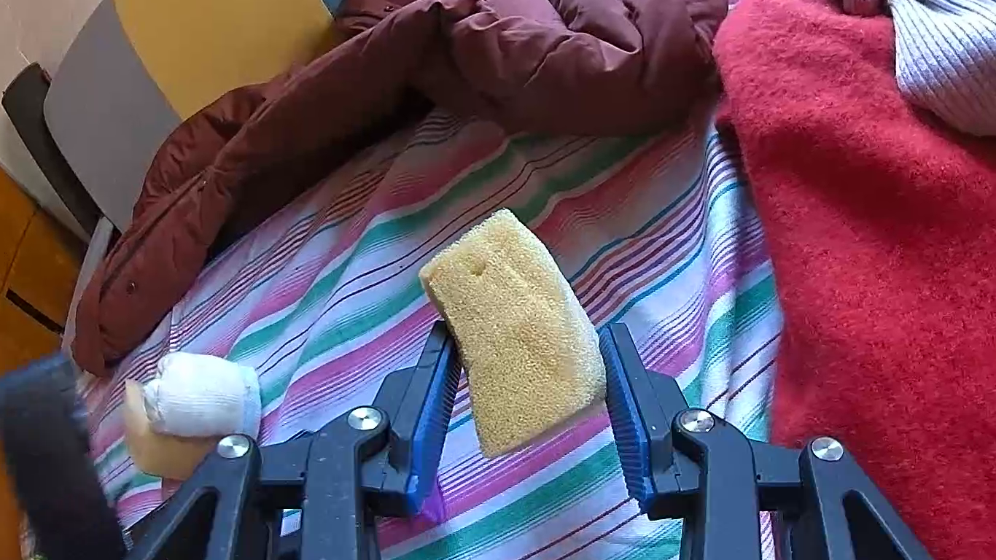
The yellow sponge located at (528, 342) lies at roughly 9.9 centimeters from the camera.
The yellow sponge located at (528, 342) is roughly 3.0 centimeters across.
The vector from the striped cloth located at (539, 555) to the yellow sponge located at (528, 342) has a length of 12.0 centimeters.
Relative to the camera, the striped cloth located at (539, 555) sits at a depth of 14.5 centimeters.
